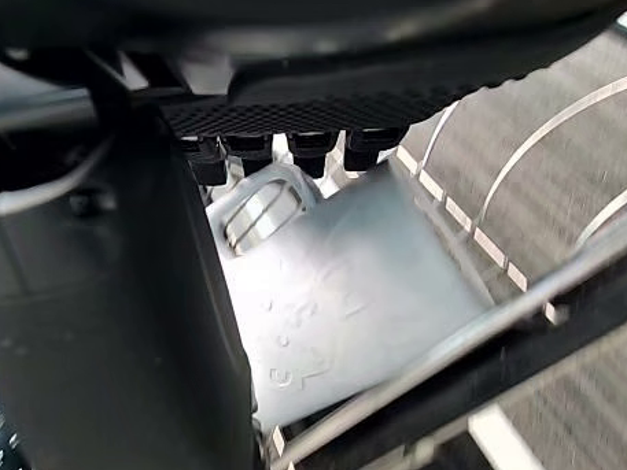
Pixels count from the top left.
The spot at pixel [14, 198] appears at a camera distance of 4.1 cm.
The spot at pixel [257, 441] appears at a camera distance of 7.8 cm.
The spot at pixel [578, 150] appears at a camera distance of 57.4 cm.
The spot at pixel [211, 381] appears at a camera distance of 6.1 cm.
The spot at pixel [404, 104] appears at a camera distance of 7.9 cm.
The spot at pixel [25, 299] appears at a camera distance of 4.3 cm.
